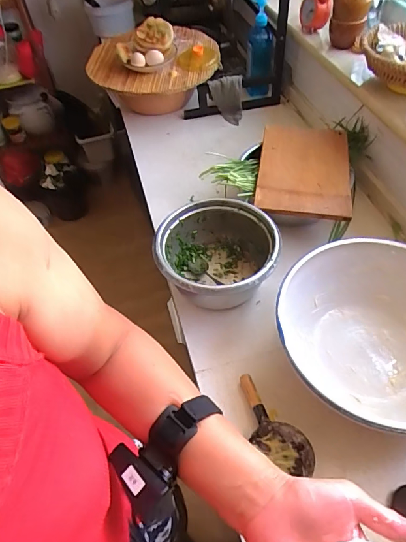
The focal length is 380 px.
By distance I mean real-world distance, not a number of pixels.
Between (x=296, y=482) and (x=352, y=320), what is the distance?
47.1 cm

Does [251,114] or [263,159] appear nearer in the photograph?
[263,159]

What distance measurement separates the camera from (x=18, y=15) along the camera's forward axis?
1.616m

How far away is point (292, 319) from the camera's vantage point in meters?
0.693

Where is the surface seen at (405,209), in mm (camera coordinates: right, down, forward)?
(468, -143, 880)

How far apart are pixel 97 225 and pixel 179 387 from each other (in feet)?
5.538

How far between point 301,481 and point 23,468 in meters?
0.216

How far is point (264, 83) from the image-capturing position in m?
1.192

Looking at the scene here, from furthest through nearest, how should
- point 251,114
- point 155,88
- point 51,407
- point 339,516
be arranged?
point 251,114 > point 155,88 > point 339,516 > point 51,407

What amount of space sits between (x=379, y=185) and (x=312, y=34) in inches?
19.59

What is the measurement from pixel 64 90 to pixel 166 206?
150.0 cm

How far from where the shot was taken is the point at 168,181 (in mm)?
1031

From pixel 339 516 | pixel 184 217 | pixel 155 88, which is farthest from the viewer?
pixel 155 88

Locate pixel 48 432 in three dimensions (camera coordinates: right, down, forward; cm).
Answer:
(-9.4, 9.8, 23.1)

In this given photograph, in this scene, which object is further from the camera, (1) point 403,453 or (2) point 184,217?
(2) point 184,217

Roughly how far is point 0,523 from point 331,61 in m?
1.143

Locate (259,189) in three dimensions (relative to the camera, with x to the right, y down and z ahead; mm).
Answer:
(121, -176, 817)

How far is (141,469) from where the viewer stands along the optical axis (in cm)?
33.2

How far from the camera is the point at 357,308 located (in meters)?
0.730

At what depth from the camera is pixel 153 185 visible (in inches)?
40.21

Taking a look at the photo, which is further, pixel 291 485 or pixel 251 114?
pixel 251 114

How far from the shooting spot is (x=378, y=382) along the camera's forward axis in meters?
0.639

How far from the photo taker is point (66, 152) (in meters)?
1.971
